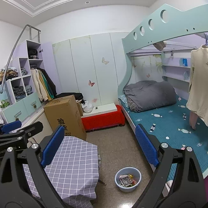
<question>Depth reading at point <167, 45>, in meters?</question>
<answer>1.40</answer>
<question>Point <66, 153> is less than 1 m from camera, true? Yes or no?</question>
<answer>yes</answer>
<question>Quick one: point <168, 87> or point <91, 83>, which is farther out from the camera?</question>
<answer>point <91, 83></answer>
<question>What is the true 3D distance from point <45, 119> to point <171, 109>, in meters?</question>
<answer>1.92</answer>
<question>Which is more close to camera, point <55, 45> or point <45, 119>?</question>
<answer>point <45, 119></answer>
